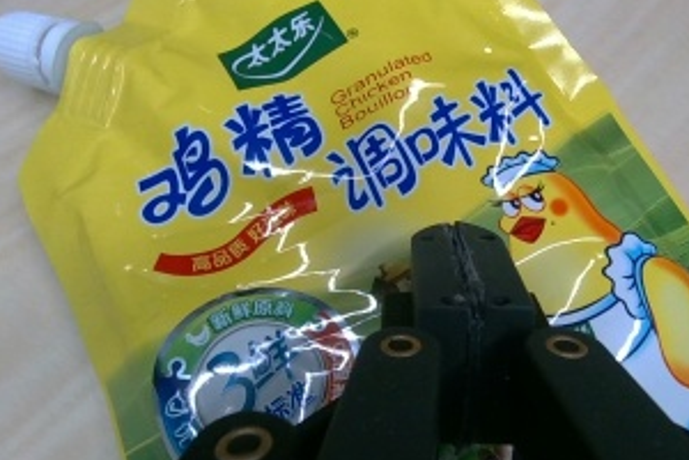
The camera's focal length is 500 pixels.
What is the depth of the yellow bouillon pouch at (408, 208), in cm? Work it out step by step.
Physical size: about 15.6 cm
Endpoints: (42, 239), (672, 186)
Size in pixels = sqrt((672 - 42)^2 + (239 - 186)^2) = 632 px
Distance = focal length * physical size / size in pixels = 500 * 15.6 / 632 = 12.3 cm
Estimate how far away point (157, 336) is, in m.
0.10
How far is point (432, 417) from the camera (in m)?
0.06
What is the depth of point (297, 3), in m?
0.14
